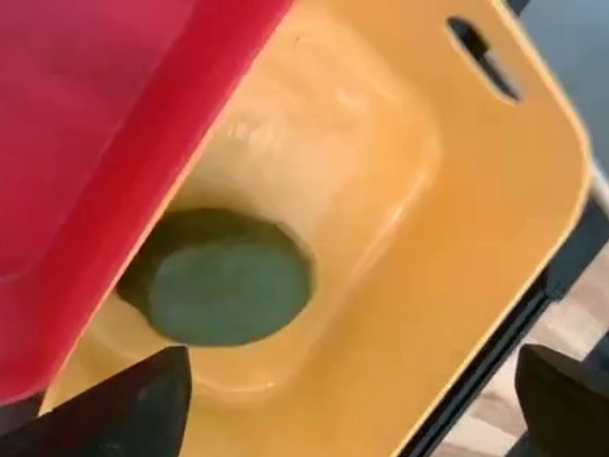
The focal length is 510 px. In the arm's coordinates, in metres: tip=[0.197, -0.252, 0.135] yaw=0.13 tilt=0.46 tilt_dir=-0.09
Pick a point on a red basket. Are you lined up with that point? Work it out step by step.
Red basket: at (8, 116)
Where the gripper would land: (214, 220)
Offset right in the image ≈ -0.063 m
Offset up in the image ≈ 0.041 m
Image right, in the arm's axes = (cos(yaw), sin(yaw)) = (cos(0.13), sin(0.13)) = (0.992, 0.130)
Image up, in the arm's axes = (-sin(yaw), cos(yaw)) = (-0.130, 0.992)
Move = offset right · image right + offset up · image up = -0.063 · (0.992, 0.130) + 0.041 · (-0.130, 0.992) = (-0.068, 0.032) m
Goal = tip + move = (0.197, -0.252) + (-0.068, 0.032) = (0.129, -0.220) m
Length of the move = √((-0.068)² + 0.032²) = 0.075 m
Lined up (within 0.02 m)? 0.075 ≥ 0.02, so no
